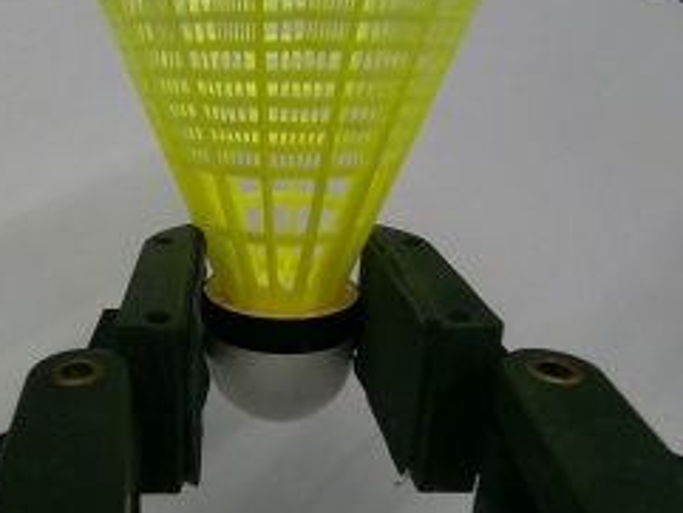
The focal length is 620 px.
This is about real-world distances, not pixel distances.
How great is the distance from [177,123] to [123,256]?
3.95 inches

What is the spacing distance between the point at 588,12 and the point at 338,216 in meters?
0.287

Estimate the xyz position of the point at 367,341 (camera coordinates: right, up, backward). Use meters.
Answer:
(0.004, -0.013, -0.096)

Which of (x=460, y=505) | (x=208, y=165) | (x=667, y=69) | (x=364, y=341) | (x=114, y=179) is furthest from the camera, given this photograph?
(x=667, y=69)

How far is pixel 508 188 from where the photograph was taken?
0.725 feet

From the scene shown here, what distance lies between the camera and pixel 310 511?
0.438ft

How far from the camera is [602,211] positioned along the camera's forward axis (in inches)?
8.84

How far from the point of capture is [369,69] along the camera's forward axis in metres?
0.071

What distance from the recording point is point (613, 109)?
268 millimetres

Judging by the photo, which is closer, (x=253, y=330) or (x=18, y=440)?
(x=18, y=440)

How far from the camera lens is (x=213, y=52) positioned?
0.218 feet

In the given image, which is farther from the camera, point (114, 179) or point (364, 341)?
point (114, 179)

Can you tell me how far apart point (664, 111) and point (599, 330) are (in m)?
0.129

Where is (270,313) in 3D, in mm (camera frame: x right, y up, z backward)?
(-11, -8, -89)

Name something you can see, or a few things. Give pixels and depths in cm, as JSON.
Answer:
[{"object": "white rounded cork", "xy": [281, 381], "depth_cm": 9.4}]

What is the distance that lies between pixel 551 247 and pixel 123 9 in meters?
0.167

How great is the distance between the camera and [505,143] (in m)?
0.237

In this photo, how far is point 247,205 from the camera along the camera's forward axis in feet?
0.257
